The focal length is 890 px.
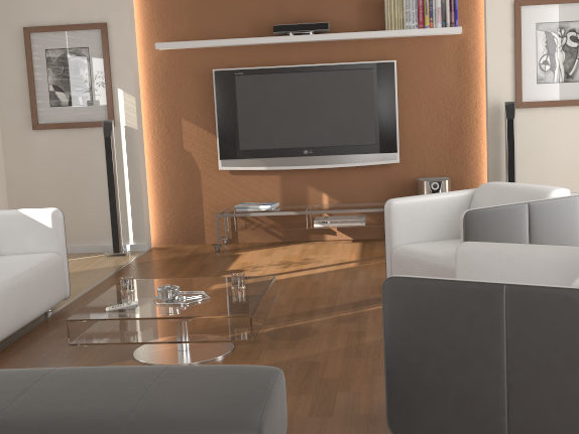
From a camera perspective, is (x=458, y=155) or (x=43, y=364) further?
(x=458, y=155)

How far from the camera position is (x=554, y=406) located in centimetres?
295

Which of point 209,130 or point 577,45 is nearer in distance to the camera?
point 577,45

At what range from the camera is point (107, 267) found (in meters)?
7.24

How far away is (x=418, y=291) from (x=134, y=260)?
15.4ft

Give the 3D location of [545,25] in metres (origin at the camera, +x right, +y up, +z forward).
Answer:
(2.09, 1.57, 7.28)

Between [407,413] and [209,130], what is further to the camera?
[209,130]

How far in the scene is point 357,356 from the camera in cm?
447

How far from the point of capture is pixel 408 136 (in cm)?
779

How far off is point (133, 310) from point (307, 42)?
157 inches

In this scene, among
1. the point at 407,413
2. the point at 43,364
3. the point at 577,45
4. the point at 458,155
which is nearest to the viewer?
the point at 407,413

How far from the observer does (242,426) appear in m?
2.77

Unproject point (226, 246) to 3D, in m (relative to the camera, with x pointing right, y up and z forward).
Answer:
(-0.56, -0.26, 7.96)

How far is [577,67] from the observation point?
730 centimetres

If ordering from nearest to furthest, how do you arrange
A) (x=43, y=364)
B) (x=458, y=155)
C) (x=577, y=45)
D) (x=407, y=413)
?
(x=407, y=413) → (x=43, y=364) → (x=577, y=45) → (x=458, y=155)

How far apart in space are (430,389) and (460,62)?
497 cm

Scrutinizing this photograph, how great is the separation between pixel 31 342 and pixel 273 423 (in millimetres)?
2500

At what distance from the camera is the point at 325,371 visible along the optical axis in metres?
4.27

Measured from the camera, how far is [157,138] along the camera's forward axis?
805cm

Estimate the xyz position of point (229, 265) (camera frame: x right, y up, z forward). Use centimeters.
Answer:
(-47, -38, 706)

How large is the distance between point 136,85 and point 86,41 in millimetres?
555

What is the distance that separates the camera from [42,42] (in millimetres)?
7779

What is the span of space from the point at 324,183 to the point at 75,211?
7.28 feet
